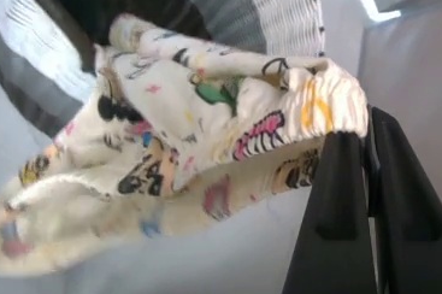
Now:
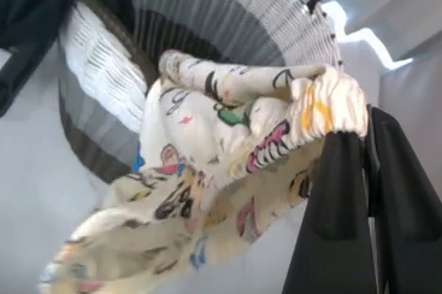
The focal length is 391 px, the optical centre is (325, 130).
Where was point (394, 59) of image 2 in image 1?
[380, 10]
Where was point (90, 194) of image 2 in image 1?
[35, 151]
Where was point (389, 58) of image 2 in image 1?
[375, 8]
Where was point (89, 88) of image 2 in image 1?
[14, 45]
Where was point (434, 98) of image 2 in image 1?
[418, 59]
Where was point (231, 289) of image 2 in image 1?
[194, 251]
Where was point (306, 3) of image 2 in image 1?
out of view
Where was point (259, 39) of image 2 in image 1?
out of view
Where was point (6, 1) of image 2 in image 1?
out of view
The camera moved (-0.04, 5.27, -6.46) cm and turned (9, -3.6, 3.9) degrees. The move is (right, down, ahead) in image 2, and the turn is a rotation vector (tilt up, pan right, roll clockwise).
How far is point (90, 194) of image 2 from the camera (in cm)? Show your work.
In image 1: (35, 151)
Lens distortion: small
Corrected for the turn = (35, 151) rotated by (-9, 3.6, -3.9) degrees = (69, 230)
Shift in y = 230 - 194 = 36 px
Pixels from centre = 230 - 130 = 100 px
Depth = (focal length · move down - pixels from centre · move ahead) / shift = (391 · 5.27 - 100 · (-6.46)) / 36 = (2060.57 - (-646)) / 36 = 2706.57 / 36 = 75.2 cm
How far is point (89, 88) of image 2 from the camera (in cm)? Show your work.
In image 1: (14, 45)
Lens distortion: small
Corrected for the turn = (14, 45) rotated by (-9, 3.6, -3.9) degrees = (54, 129)
Shift in y = 129 - 88 = 41 px
Pixels from centre = 129 - 130 = -1 px
Depth = (focal length · move down - pixels from centre · move ahead) / shift = (391 · 5.27 - (-1) · (-6.46)) / 41 = (2060.57 - 6.46) / 41 = 2054.11 / 41 = 50.1 cm
